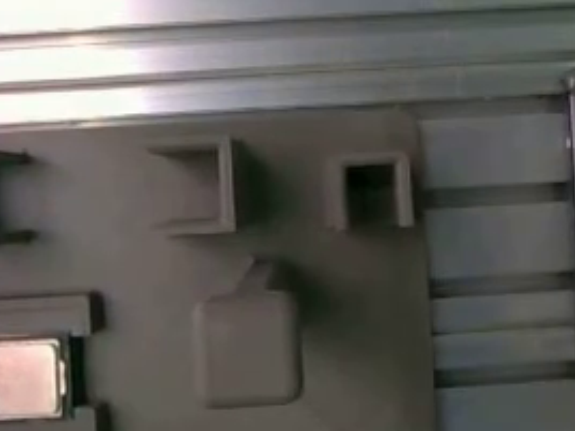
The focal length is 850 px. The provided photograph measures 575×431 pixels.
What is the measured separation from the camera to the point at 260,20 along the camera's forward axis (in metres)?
0.378

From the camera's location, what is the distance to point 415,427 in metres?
0.376

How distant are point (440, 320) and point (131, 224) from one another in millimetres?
142

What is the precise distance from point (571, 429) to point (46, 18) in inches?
11.76

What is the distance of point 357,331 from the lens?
14.73 inches

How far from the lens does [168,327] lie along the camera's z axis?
376 mm

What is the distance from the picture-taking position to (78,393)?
1.221ft

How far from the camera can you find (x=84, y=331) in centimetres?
36.6

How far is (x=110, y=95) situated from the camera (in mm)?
381

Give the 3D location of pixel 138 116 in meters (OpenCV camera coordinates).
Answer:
(-0.066, -0.044, 0.381)

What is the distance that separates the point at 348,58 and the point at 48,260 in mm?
159

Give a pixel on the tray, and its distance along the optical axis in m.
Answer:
(159,277), 0.375 m

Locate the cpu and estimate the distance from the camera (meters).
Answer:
(22,380), 0.365 meters

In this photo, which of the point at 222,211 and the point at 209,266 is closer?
the point at 222,211

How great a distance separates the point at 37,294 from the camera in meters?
0.377

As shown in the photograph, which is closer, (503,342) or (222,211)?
(222,211)

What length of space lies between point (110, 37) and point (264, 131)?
8.2 cm

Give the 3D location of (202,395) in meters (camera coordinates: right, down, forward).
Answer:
(-0.023, 0.049, 0.237)
